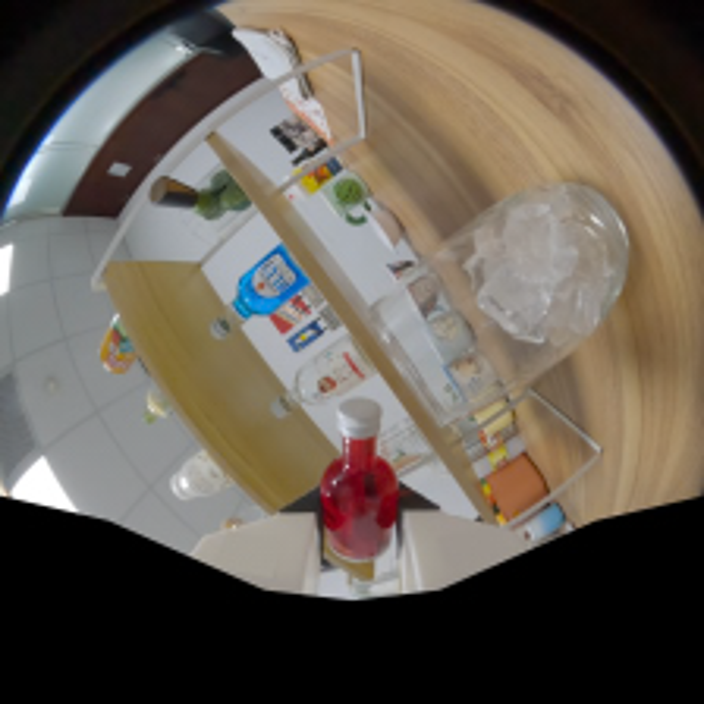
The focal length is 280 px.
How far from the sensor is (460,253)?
0.290ft

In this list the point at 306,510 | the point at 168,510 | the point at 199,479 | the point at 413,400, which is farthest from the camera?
the point at 168,510

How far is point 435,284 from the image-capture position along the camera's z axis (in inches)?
3.47

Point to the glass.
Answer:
[542,265]

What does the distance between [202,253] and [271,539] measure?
2422 mm

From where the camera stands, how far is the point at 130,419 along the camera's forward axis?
1.331 meters

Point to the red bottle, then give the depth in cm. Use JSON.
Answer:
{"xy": [356, 501], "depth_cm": 9.5}

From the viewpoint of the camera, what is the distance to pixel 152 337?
0.700 feet

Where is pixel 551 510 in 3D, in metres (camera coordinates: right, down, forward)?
(0.515, 0.406, 0.470)

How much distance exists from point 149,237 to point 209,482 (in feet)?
9.196

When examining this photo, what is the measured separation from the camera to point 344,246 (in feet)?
6.138

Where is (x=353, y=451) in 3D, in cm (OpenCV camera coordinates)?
(0.1, 3.5, 9.6)

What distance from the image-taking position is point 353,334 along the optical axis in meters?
0.176

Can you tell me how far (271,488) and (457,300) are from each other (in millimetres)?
248

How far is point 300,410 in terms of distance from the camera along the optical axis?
0.398 m

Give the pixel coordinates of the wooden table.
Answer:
(473, 95)

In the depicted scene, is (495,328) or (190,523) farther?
(190,523)

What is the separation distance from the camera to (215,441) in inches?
8.61

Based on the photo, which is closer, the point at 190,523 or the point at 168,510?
the point at 168,510

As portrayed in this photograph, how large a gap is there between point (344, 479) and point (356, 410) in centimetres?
2.9
